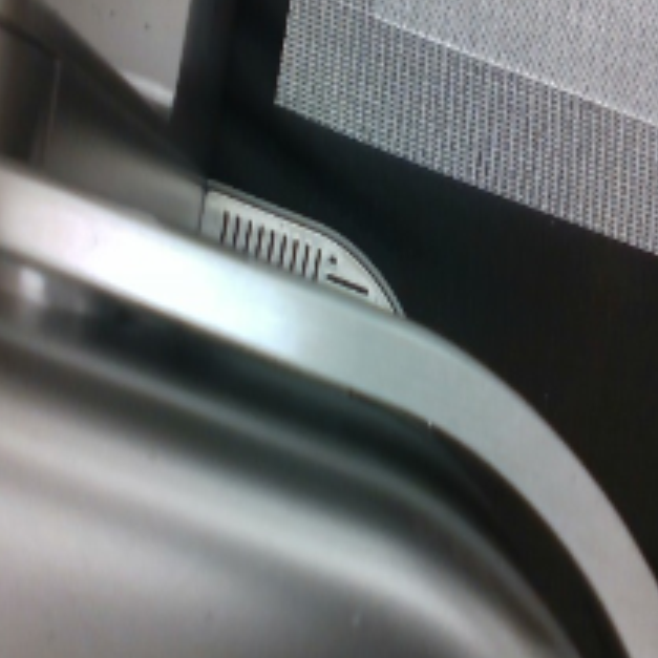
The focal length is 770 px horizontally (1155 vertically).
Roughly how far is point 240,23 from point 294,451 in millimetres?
313

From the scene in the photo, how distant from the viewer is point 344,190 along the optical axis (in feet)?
1.278

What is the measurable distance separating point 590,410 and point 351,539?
33.9 centimetres

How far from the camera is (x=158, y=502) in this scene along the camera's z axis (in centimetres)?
8.6

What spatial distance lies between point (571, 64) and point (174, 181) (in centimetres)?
22.0

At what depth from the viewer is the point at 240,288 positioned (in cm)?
10.0

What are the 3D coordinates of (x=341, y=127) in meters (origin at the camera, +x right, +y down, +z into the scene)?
(0.006, -0.068, 0.389)

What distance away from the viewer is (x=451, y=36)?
1.286 ft

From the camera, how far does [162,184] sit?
25.8 cm

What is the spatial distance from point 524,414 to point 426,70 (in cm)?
30.7

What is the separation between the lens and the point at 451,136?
393mm

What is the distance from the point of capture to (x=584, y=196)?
1.303 feet

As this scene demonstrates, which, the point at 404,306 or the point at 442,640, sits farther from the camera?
the point at 404,306

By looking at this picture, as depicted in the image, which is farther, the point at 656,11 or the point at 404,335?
the point at 656,11

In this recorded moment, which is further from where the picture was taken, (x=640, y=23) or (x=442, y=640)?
(x=640, y=23)

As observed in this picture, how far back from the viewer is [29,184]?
0.330 feet

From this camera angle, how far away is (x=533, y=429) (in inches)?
3.96

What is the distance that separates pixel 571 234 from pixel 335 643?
13.38 inches

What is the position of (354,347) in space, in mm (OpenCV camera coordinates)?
(3, 2, 100)

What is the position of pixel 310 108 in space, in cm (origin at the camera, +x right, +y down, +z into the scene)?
(-0.9, -7.4, 38.7)

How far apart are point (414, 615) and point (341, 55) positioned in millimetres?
323
